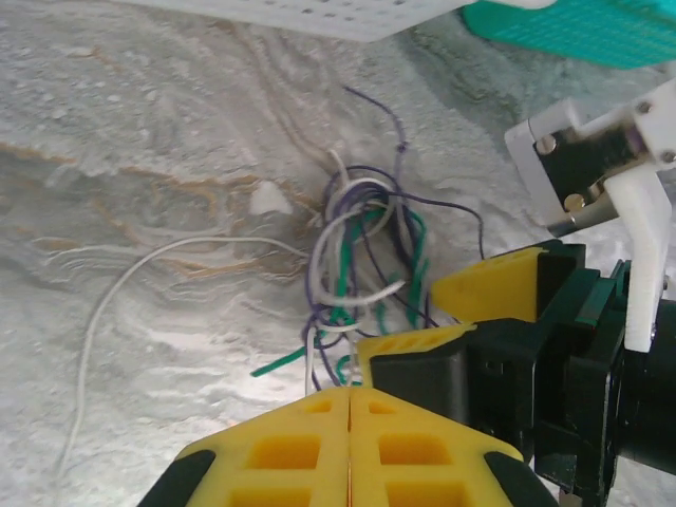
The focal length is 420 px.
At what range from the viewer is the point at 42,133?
17.0 centimetres

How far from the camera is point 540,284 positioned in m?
0.195

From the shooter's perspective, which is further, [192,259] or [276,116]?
[276,116]

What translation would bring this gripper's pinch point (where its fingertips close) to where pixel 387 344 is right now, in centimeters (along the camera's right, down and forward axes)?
(1.5, 0.0, 6.6)

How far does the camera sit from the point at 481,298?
216 mm

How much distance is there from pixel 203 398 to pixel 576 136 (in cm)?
17.9

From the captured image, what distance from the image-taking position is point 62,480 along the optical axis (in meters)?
0.162

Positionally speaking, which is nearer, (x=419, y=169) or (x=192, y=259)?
(x=192, y=259)

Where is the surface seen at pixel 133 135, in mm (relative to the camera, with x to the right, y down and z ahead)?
(-94, -53, 185)

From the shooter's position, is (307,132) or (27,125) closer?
(27,125)

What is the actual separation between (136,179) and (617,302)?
0.199 meters

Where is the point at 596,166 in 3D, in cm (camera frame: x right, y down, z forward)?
(7.3, -2.5, 11.8)

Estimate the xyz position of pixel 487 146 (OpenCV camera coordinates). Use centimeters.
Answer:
(10.0, -7.5, 28.6)

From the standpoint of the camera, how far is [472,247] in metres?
0.271

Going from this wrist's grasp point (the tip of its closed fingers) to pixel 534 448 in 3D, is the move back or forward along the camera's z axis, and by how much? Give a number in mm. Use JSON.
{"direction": "forward", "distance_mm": 31}

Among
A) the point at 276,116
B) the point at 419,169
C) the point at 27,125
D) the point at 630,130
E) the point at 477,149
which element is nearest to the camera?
the point at 630,130

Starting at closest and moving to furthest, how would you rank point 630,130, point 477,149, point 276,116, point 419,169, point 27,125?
point 630,130
point 27,125
point 276,116
point 419,169
point 477,149

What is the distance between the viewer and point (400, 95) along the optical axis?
10.07 inches

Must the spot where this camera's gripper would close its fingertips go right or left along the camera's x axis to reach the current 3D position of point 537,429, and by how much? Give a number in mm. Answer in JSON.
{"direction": "right", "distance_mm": 56}

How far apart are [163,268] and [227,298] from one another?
32mm

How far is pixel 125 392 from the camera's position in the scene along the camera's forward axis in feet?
0.573

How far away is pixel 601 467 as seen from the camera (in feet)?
0.373

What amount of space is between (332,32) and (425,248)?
5.26 inches

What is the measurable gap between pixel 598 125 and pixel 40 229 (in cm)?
20.3

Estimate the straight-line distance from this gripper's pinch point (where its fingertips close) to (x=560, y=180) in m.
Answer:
0.092

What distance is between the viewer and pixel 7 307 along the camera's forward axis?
0.160 meters

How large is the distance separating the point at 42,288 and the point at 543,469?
193 millimetres
